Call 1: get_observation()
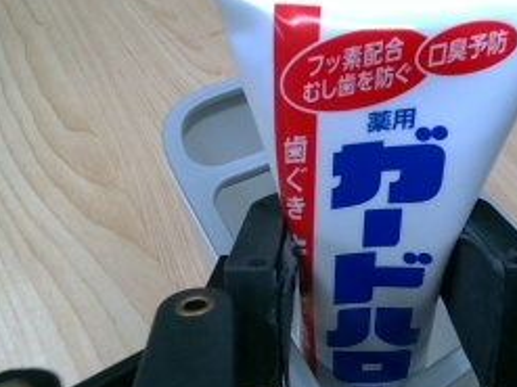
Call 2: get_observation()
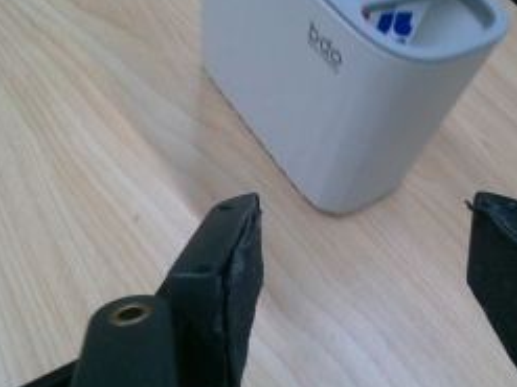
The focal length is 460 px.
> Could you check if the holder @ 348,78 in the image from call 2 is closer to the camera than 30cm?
yep
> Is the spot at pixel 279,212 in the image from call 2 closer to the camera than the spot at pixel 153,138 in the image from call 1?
yep
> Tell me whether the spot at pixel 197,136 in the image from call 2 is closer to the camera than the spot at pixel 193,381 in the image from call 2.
nope
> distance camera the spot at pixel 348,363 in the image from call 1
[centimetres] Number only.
8.9
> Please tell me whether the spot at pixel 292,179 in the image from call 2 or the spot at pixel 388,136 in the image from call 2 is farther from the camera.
spot at pixel 292,179 in the image from call 2
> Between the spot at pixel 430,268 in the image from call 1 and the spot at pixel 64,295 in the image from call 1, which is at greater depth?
spot at pixel 64,295 in the image from call 1
